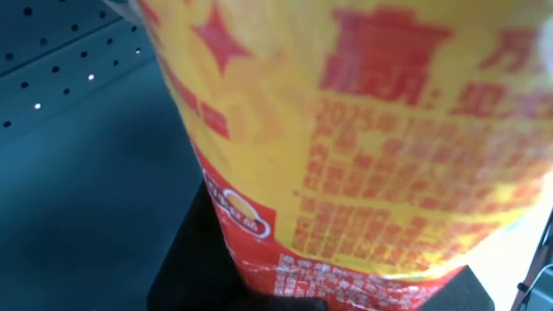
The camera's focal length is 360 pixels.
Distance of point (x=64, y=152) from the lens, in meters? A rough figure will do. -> Estimated at 0.29 m.
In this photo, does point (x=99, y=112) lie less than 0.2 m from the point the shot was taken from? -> Nope
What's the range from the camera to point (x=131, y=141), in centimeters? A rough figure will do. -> It's 32 cm away.
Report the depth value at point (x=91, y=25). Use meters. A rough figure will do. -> Roughly 0.26 m.
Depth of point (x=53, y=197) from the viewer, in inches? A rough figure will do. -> Point (x=53, y=197) sits about 11 in away.
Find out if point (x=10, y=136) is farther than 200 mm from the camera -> Yep
